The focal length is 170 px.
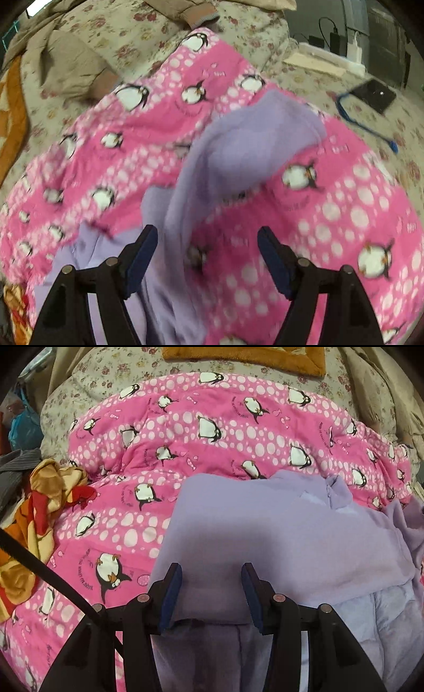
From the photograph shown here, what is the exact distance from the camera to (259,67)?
1.079 ft

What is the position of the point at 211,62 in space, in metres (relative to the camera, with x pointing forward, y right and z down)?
(0.253, 0.000, -0.197)

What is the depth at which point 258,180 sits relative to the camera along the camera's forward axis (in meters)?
0.218

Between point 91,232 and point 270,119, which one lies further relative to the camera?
point 91,232

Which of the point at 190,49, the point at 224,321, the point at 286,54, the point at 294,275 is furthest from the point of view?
the point at 286,54

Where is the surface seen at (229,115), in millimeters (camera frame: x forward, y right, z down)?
(217, 25, -78)

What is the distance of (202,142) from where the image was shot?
0.635 feet

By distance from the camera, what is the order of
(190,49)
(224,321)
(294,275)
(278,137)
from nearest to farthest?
(294,275)
(224,321)
(278,137)
(190,49)

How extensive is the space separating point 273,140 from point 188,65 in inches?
7.48

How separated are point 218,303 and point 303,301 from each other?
0.494 feet

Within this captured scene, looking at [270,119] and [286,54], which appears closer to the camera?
[270,119]

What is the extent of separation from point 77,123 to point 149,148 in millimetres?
164

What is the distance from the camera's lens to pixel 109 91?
23.5 centimetres

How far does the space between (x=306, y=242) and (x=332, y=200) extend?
2.22 inches

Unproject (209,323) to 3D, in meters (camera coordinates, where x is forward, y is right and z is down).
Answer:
(0.134, -0.001, 0.173)

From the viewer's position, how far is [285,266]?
2.59 inches

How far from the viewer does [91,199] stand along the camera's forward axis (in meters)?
0.258

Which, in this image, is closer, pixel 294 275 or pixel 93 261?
pixel 294 275

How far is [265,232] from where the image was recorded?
95mm

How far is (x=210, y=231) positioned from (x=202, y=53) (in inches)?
11.64

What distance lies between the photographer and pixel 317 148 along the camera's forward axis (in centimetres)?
18.8

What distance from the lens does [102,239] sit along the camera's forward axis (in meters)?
0.245

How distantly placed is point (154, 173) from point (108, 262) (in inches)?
9.02
